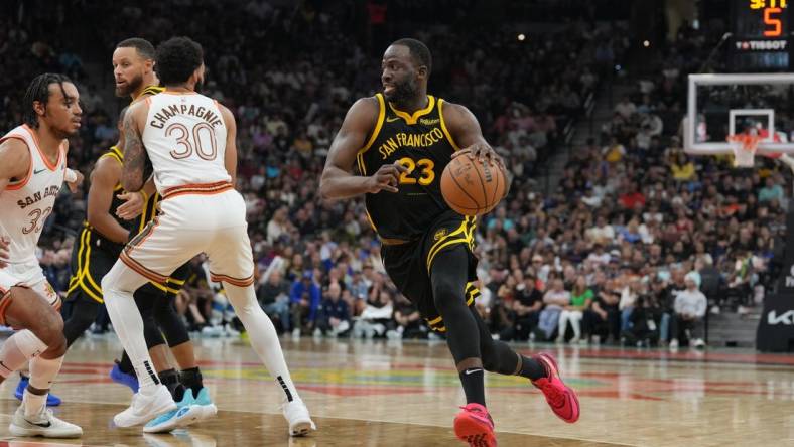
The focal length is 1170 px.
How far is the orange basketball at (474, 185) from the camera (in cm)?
574.2
